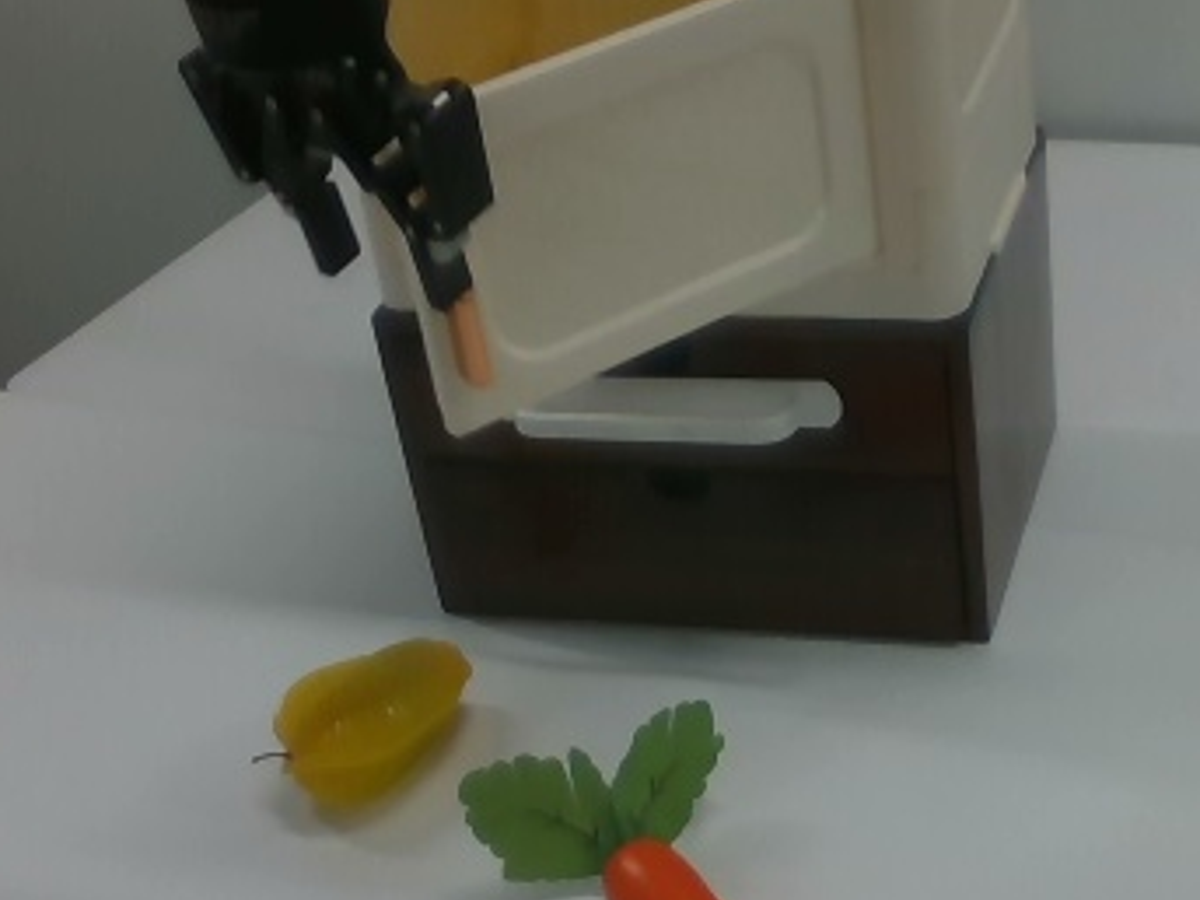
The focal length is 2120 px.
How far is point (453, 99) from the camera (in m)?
0.814
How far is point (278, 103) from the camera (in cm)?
84.3
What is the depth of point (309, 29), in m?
0.794
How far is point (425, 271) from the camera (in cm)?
87.7
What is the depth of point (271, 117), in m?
0.850
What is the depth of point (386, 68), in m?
0.825
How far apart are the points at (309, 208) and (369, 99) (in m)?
0.096
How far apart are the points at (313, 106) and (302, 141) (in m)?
0.038
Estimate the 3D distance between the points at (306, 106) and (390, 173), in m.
0.042
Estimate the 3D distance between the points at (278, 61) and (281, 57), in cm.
0.2
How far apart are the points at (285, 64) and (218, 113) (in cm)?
9.5
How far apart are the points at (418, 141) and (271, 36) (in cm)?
6.6
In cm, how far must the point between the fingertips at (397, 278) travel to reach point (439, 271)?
4.2
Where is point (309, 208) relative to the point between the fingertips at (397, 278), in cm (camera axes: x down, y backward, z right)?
-2.8, 1.1, -3.6
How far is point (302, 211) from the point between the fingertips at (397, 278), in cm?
4.8
